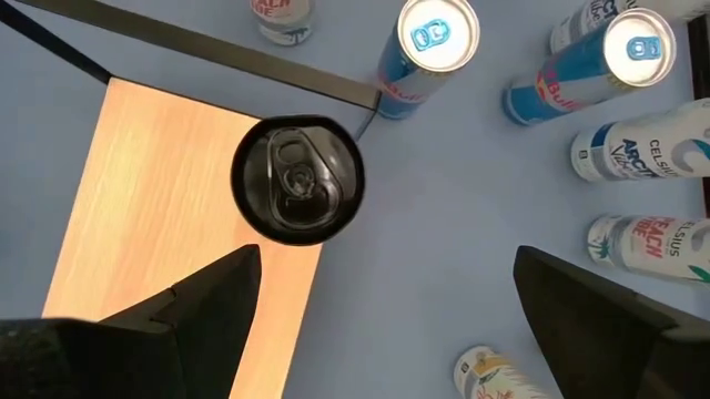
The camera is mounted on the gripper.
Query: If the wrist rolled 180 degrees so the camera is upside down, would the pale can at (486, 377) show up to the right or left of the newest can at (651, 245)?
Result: right
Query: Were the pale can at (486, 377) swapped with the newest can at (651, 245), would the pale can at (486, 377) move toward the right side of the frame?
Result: yes
